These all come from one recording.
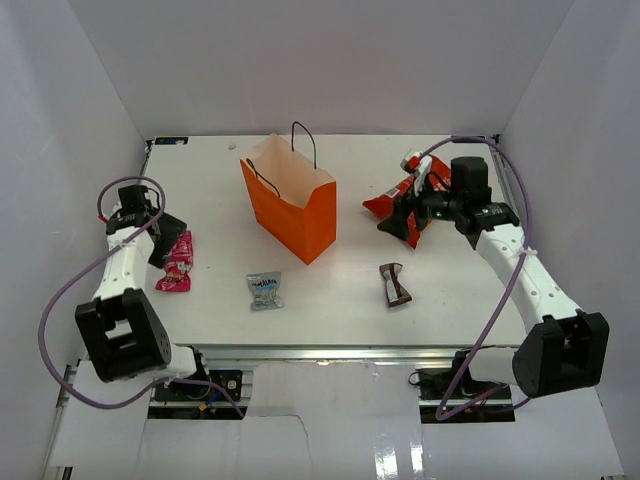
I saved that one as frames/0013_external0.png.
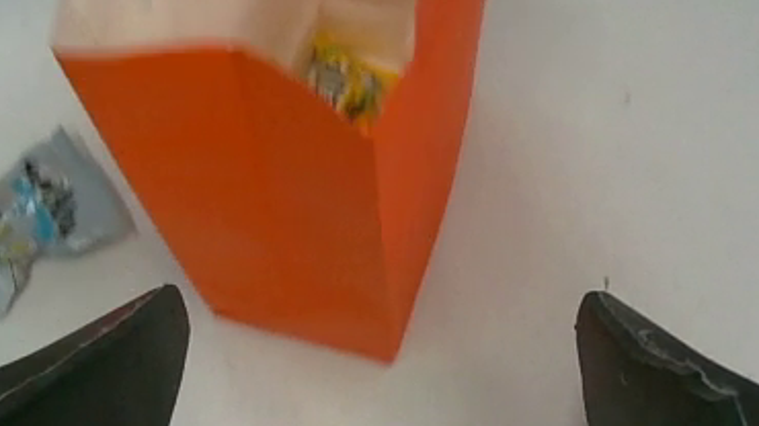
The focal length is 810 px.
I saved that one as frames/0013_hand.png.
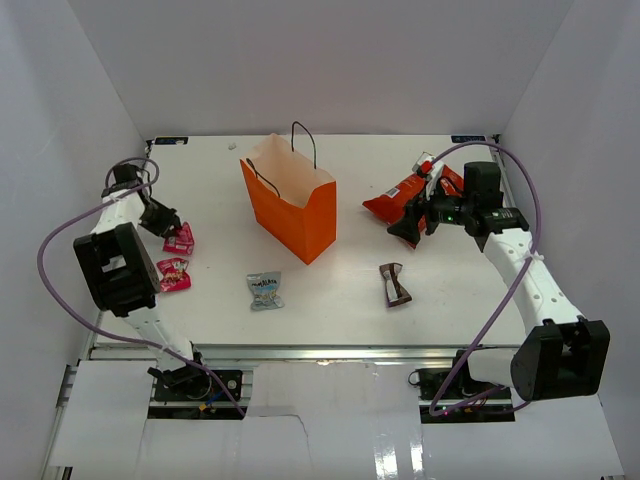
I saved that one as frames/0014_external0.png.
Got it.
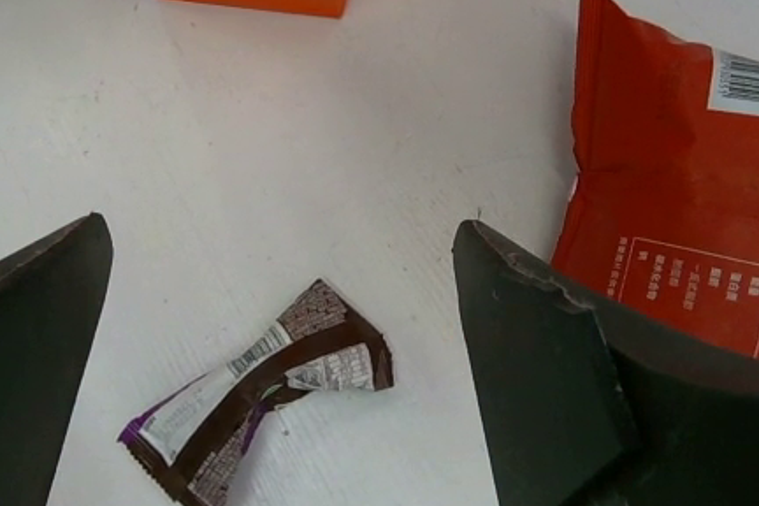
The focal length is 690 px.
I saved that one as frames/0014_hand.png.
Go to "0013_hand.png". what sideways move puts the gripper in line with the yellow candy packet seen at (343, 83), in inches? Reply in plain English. Just about 1.7 inches left.
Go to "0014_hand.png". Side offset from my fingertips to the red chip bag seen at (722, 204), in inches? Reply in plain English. Roughly 6.2 inches right.
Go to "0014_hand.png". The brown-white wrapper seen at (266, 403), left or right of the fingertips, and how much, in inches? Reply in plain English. That's 0.6 inches left.
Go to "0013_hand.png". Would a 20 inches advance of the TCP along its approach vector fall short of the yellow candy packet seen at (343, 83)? No.
